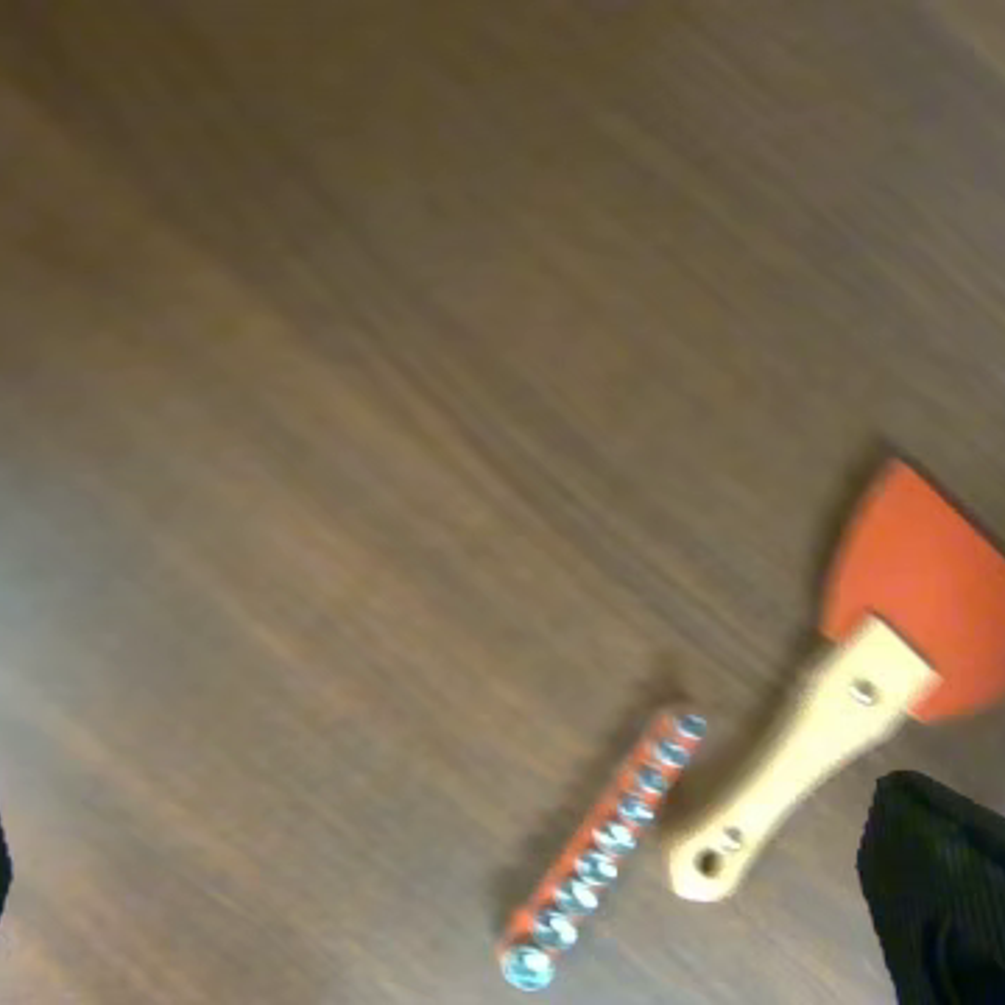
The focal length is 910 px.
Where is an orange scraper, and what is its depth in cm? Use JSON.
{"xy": [944, 629], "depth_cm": 35.0}
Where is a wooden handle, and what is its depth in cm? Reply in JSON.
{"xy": [869, 682], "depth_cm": 35.0}
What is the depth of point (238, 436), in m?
0.357
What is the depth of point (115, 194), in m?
0.362
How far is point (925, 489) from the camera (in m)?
0.353
